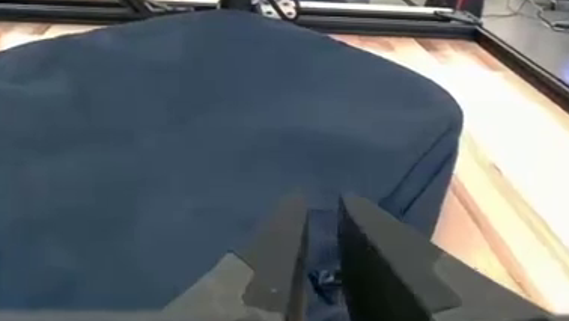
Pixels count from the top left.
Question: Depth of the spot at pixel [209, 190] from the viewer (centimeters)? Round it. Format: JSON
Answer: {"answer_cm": 25}

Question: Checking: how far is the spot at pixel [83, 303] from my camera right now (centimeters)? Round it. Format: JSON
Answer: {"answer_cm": 19}

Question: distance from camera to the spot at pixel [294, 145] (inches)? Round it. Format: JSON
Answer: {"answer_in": 12}

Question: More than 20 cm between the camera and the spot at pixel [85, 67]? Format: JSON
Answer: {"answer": true}

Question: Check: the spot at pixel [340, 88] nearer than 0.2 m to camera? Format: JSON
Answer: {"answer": false}

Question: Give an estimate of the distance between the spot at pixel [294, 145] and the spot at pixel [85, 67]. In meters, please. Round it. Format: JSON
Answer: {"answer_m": 0.14}

